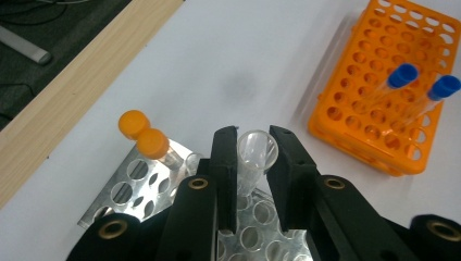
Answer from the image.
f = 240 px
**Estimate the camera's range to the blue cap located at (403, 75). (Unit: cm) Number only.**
18.8

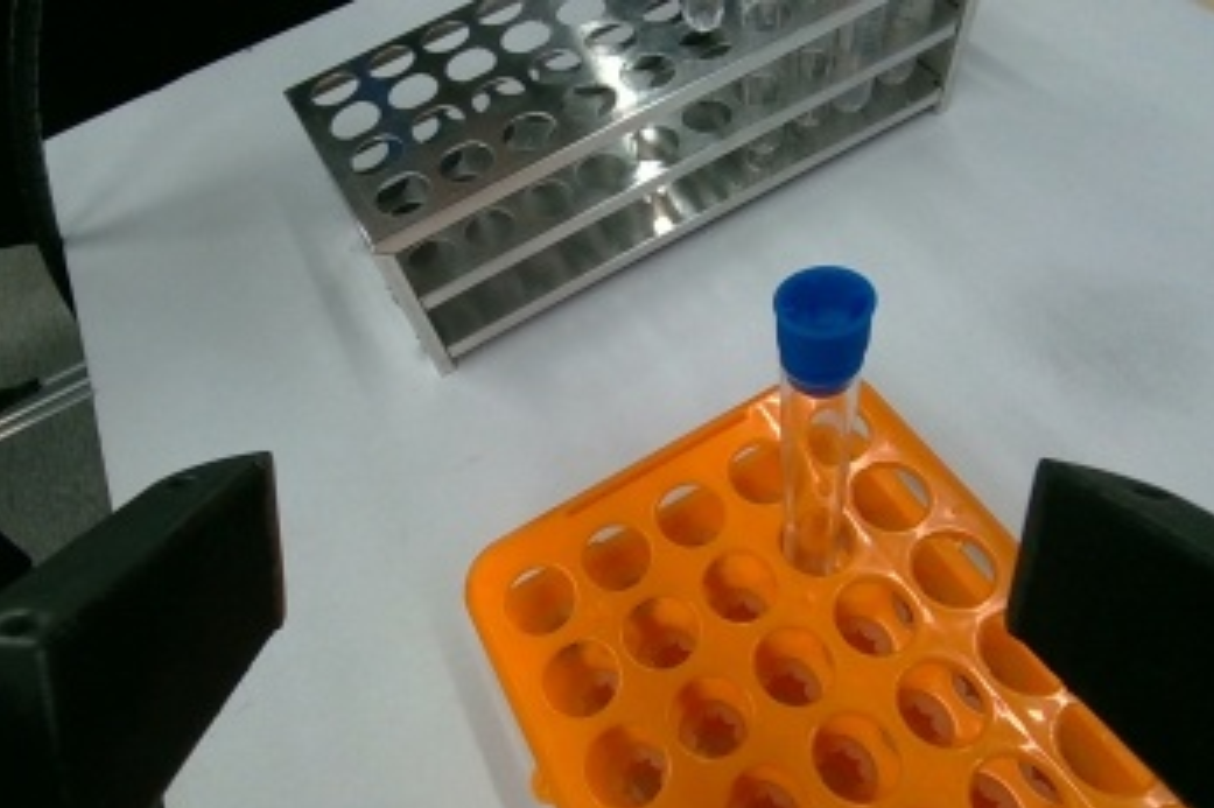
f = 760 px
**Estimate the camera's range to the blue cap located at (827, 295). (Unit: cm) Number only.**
12.8

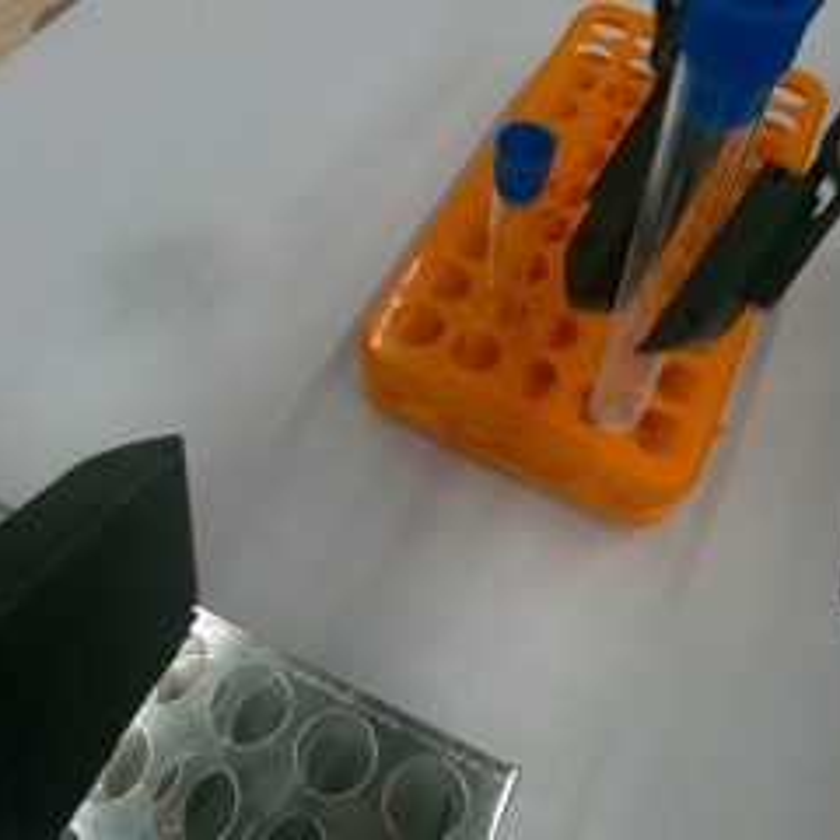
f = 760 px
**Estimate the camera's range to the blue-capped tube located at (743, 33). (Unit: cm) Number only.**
9.5

